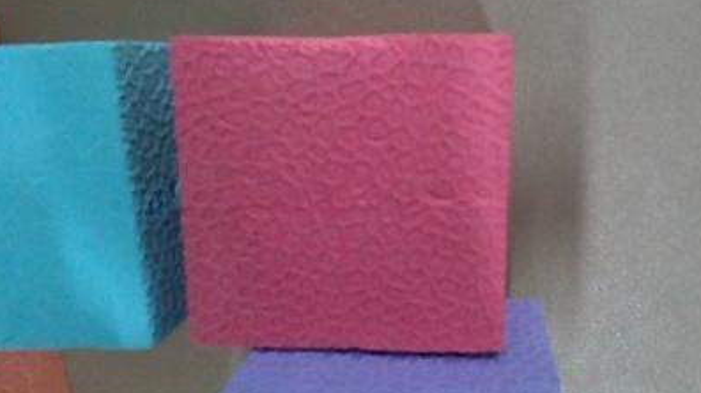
**From the camera's view, does the pink block at pixel (344, 160) sit to the right or to the left of the blue block at pixel (29, 215)?**
right

**Robot gripper fingers open to 22 mm: is the pink block at pixel (344, 160) too wide to fit between them? Write 1 for yes and 0 for no.**
1

